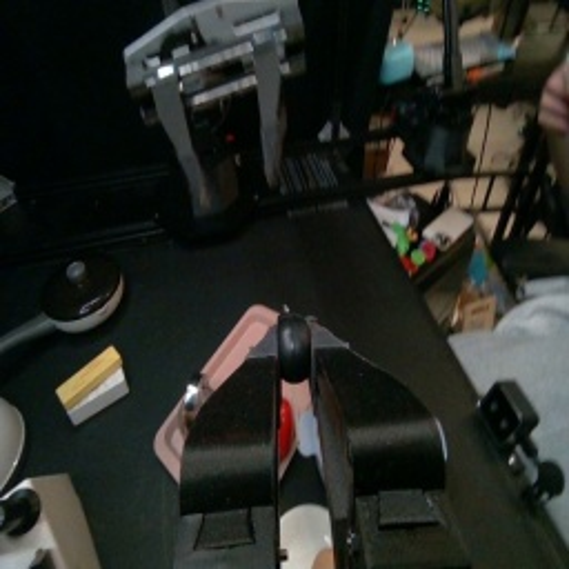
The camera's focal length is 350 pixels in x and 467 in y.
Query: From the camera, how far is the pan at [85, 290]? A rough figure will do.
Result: 50 centimeters
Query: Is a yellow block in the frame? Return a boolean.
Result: True
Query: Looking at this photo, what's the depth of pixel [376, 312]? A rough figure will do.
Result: 53 centimeters
